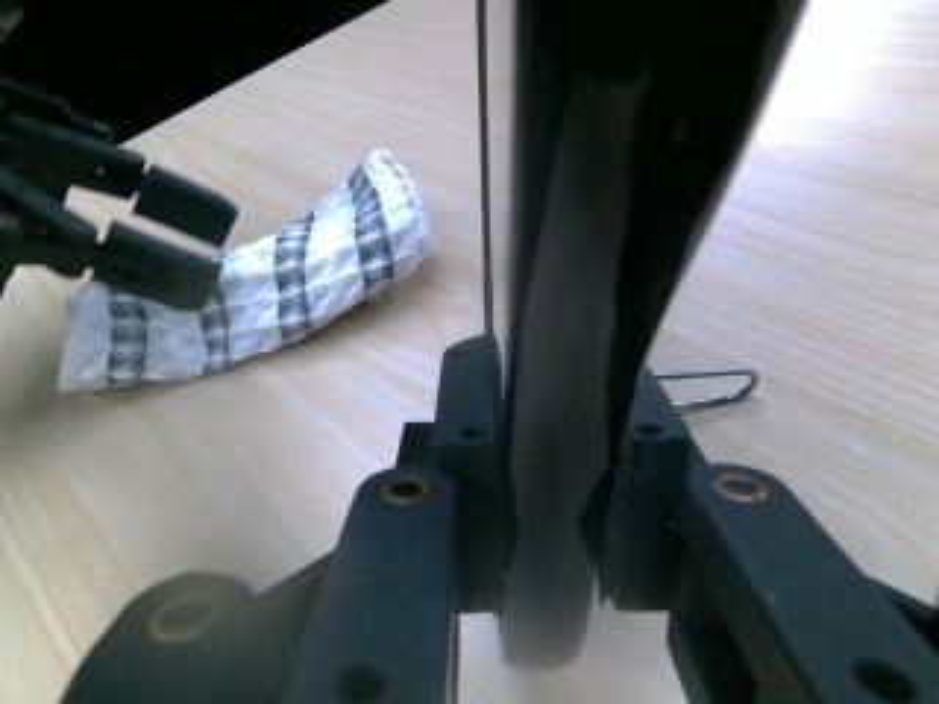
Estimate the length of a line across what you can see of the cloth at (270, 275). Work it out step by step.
Actual size ~ 16.0 cm
Endpoints: (61, 372), (421, 207)
Size in pixels = sqrt((421 - 61)**2 + (372 - 207)**2) = 396 px
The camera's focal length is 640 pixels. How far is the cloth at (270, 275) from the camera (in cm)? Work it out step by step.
Distance = focal length * actual size / size in pixels = 640 * 16.0 / 396 = 25.9 cm
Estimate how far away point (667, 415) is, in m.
0.081
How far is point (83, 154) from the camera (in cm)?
25.4
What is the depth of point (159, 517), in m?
0.221
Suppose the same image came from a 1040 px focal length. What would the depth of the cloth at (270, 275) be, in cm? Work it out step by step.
Distance = focal length * actual size / size in pixels = 1040 * 16.0 / 396 = 42.0 cm
